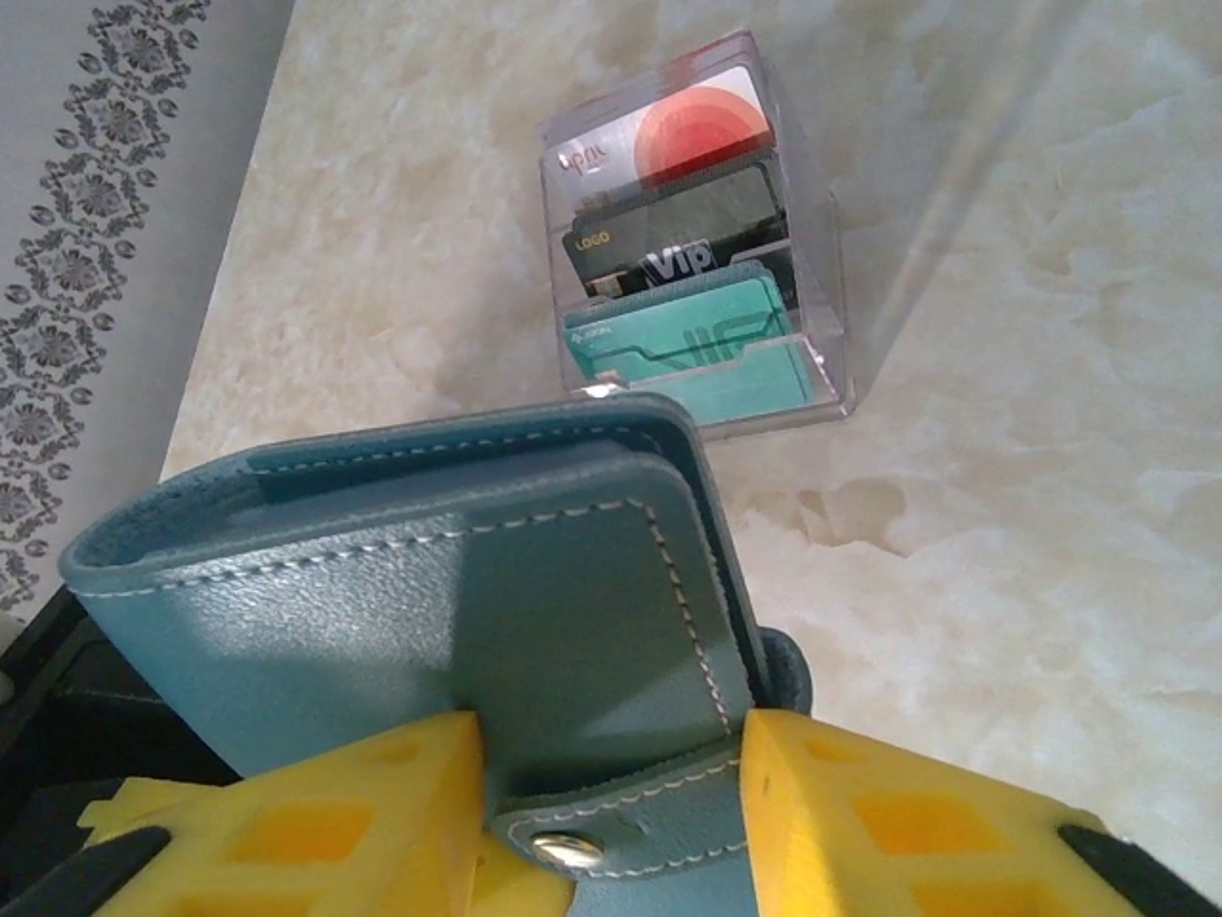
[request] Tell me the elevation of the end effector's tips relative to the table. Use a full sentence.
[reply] The tool tip's height over the table is 0.20 m.
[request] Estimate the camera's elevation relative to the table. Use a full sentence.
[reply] The lens's height over the table is 0.28 m.
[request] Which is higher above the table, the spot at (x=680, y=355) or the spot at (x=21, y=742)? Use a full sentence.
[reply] Of the spot at (x=680, y=355) and the spot at (x=21, y=742), the spot at (x=21, y=742) is higher.
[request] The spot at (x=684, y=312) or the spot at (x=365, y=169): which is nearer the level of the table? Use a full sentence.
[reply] Of the spot at (x=684, y=312) and the spot at (x=365, y=169), the spot at (x=365, y=169) is lower.
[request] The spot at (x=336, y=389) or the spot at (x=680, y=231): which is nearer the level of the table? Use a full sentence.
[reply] The one that's lower is the spot at (x=336, y=389).
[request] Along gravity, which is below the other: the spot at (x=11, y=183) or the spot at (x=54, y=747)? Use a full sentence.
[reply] Of the spot at (x=11, y=183) and the spot at (x=54, y=747), the spot at (x=11, y=183) is lower.
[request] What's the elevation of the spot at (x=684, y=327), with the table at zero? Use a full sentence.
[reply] Measured up from the table, the spot at (x=684, y=327) is at 0.04 m.
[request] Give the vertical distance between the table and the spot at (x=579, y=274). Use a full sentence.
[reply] Measured up from the table, the spot at (x=579, y=274) is at 0.05 m.
